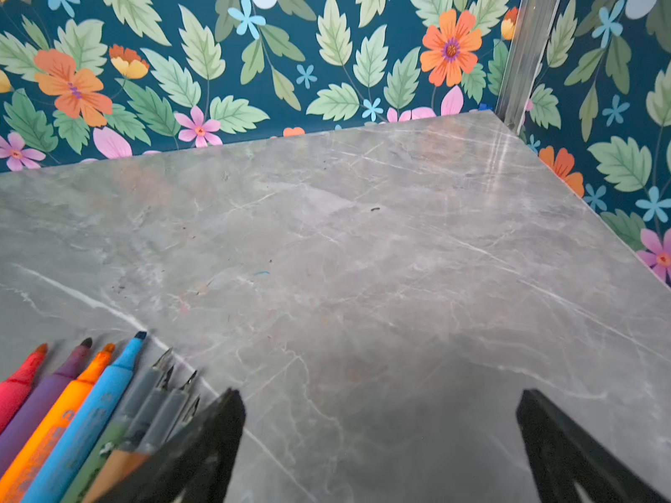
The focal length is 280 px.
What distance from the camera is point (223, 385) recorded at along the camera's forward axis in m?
0.20

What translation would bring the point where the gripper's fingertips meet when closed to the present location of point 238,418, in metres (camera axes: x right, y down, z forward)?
(-0.045, 0.003, 0.004)

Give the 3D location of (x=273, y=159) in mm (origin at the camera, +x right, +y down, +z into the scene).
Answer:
(-76, -111, 377)

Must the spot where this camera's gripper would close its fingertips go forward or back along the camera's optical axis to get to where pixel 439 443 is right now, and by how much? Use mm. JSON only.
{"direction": "forward", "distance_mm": 60}

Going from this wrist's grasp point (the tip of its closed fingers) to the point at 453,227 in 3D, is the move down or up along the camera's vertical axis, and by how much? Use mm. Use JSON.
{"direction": "up", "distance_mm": 69}

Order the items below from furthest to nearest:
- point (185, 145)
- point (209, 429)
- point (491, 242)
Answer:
point (185, 145) → point (491, 242) → point (209, 429)

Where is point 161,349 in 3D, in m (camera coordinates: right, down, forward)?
(-0.121, 0.065, 0.227)

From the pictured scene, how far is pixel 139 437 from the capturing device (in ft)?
0.59

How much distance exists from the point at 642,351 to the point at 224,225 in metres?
0.35

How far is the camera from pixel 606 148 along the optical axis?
27.0cm

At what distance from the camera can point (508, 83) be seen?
0.38 metres

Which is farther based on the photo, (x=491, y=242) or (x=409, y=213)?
(x=409, y=213)

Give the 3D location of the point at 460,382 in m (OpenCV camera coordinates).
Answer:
(0.080, 0.078, 0.171)

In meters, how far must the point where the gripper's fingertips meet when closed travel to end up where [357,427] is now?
0.09

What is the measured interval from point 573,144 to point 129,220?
526 millimetres

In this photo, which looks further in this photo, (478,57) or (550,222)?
(478,57)

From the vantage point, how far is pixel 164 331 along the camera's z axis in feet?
0.78

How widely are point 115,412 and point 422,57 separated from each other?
0.47 meters

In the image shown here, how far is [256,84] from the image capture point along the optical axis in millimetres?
405

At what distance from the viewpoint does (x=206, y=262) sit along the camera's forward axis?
0.28 meters

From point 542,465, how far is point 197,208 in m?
0.34

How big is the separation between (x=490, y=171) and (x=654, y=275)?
0.17 metres

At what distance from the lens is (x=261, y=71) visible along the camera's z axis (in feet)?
1.29

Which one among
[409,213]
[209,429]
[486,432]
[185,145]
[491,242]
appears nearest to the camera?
[209,429]

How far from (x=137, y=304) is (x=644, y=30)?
1.655ft

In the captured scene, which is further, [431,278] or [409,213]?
[409,213]

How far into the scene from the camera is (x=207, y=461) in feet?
0.29
